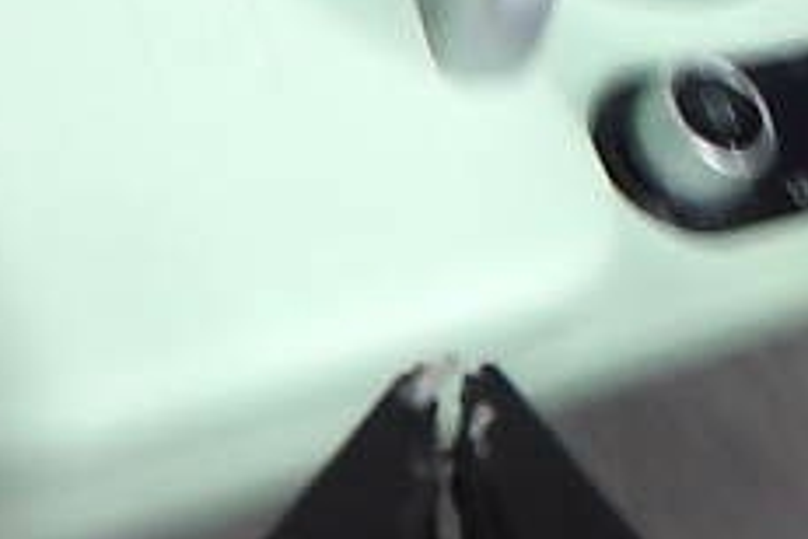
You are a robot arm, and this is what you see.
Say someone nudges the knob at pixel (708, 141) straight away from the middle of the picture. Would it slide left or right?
right

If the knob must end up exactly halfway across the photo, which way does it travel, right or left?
left

